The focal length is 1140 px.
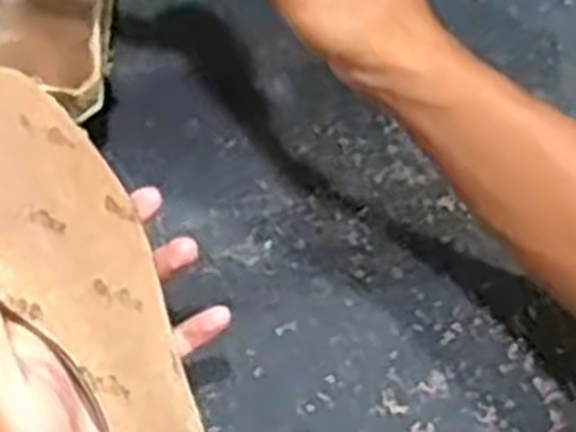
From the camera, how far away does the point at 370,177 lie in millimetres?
630

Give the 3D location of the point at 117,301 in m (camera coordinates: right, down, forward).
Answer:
(-0.072, 0.036, 0.475)

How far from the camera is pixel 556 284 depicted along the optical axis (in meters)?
0.489

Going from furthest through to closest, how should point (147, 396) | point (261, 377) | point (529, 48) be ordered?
point (529, 48) → point (261, 377) → point (147, 396)

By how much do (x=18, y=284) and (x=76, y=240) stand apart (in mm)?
35

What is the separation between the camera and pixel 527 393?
565mm

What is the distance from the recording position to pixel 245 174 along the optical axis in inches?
24.42

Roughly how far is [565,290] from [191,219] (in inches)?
8.21

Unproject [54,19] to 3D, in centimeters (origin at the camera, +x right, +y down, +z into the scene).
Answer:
(-12.3, -10.4, 59.8)

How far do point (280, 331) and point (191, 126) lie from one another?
0.126 metres

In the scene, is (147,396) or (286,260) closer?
(147,396)

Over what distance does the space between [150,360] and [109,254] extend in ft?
0.160

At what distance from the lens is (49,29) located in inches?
23.44

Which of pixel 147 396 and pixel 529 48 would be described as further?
pixel 529 48

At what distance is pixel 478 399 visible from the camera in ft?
1.839

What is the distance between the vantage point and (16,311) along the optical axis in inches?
17.30

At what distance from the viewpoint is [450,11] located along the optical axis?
0.655 m

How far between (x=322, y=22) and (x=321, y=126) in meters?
0.157

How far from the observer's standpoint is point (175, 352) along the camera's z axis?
49.3 centimetres

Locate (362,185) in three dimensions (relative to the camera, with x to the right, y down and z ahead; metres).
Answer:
(0.040, -0.016, 0.629)

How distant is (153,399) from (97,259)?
0.065 metres

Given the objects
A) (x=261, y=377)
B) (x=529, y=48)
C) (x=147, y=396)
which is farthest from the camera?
(x=529, y=48)
